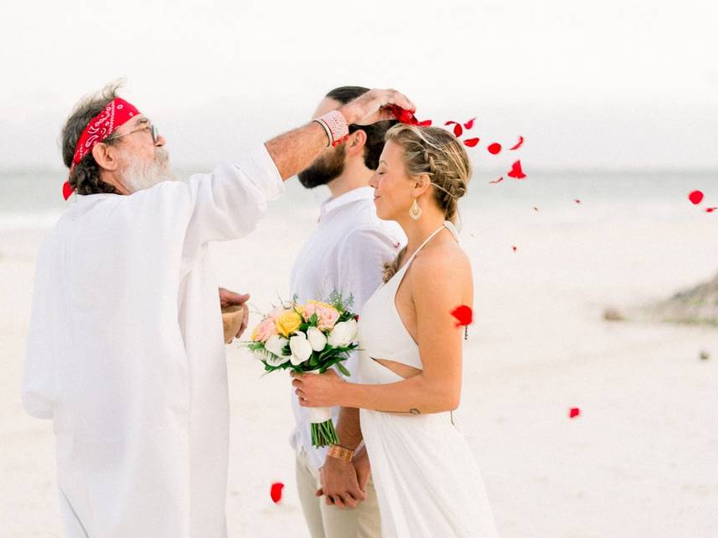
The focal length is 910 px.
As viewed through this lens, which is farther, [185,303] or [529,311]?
[529,311]

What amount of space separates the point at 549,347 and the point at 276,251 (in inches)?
538

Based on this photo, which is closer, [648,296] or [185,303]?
[185,303]

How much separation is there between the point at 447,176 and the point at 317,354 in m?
0.86

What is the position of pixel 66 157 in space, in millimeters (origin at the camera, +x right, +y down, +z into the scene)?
(-1176, -448, 3669)

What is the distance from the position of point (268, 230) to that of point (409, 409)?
2959 centimetres

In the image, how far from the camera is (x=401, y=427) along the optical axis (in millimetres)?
3377

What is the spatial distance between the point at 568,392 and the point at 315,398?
769cm

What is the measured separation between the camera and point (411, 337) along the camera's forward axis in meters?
3.36

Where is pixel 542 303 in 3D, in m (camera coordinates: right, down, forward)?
(3.45, 0.64, 17.09)

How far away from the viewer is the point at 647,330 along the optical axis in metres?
13.8

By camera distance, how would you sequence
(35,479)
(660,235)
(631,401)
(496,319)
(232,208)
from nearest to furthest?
(232,208) < (35,479) < (631,401) < (496,319) < (660,235)

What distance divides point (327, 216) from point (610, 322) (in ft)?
38.3

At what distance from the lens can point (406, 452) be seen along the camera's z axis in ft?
11.1

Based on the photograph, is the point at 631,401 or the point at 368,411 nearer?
the point at 368,411

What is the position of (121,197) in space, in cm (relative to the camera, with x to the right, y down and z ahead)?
(-87, -26, 334)

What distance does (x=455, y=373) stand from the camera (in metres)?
3.24

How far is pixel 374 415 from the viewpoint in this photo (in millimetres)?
3462

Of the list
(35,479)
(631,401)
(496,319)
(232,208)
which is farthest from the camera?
(496,319)

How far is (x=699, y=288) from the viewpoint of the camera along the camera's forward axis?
50.3 feet

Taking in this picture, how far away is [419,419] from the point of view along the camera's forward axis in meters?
3.37

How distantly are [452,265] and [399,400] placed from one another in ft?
1.73

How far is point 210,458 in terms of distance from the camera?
3406 millimetres
